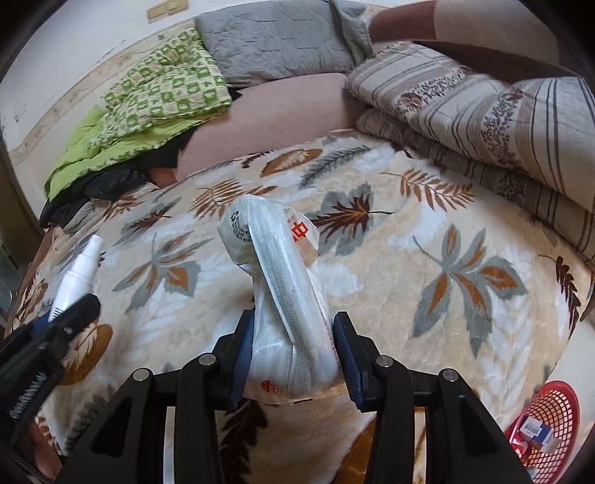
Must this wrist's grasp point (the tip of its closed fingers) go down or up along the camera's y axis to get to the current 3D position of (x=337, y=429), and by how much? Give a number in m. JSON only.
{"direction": "down", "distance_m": 0.079}

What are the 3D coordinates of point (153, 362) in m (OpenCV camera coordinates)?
(-0.134, 0.100, 0.172)

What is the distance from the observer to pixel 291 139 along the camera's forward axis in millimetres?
590

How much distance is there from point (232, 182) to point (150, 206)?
220mm

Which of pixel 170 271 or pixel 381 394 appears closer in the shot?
pixel 381 394

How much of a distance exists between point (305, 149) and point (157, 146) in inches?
16.39

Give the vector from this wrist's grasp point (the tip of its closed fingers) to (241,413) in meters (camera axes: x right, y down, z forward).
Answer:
(-0.039, 0.077, 0.006)

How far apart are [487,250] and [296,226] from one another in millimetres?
238

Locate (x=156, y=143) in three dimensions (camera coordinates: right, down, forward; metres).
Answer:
(-0.384, -0.320, 0.497)

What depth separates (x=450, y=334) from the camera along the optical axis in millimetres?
149

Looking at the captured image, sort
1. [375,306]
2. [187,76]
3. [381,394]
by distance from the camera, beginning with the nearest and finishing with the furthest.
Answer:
1. [381,394]
2. [375,306]
3. [187,76]

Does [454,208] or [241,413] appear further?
[454,208]

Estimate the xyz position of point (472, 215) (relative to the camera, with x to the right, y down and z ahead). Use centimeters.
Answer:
(25.2, -6.0, 24.5)

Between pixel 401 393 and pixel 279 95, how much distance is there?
715 millimetres

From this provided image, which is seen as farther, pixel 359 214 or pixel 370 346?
pixel 359 214

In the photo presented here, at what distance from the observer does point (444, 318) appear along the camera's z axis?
16.1 centimetres

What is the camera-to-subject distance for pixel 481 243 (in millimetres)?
206

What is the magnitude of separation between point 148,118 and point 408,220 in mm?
652

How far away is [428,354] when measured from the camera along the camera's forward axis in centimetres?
14.4

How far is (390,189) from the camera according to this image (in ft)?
1.049

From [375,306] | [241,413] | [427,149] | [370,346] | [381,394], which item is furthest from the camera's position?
[427,149]

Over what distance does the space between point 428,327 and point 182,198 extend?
0.476 meters

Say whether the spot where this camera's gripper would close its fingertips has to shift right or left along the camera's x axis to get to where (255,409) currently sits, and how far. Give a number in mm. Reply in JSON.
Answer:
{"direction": "left", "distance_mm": 29}

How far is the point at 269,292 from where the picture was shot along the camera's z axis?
0.111m

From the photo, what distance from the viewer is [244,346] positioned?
0.305 feet

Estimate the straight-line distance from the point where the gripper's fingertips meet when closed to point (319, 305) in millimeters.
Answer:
24

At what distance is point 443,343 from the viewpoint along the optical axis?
0.146 m
